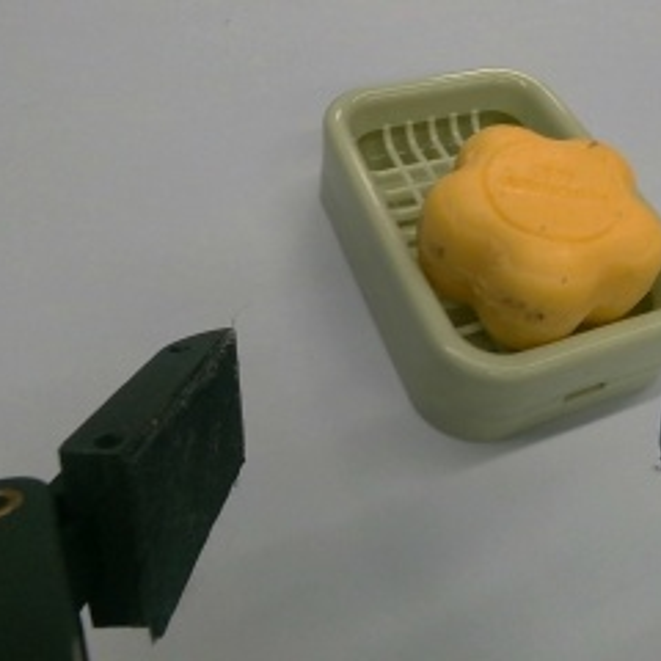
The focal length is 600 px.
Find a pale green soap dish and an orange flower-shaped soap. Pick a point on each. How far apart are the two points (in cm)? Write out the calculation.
Pale green soap dish: pixel (497, 400), depth ≈ 15.5 cm
Orange flower-shaped soap: pixel (541, 235), depth ≈ 14.5 cm
Difference across the image ≈ 4.2 cm
Depth difference = 15.5 − 14.5 = 1.0 cm
Distance = √(difference across the image² + depth difference²) = √(4.2² + 1.0²) = 4.3 cm
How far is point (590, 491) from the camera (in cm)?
16.4
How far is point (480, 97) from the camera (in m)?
0.220
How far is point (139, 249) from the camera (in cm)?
20.0
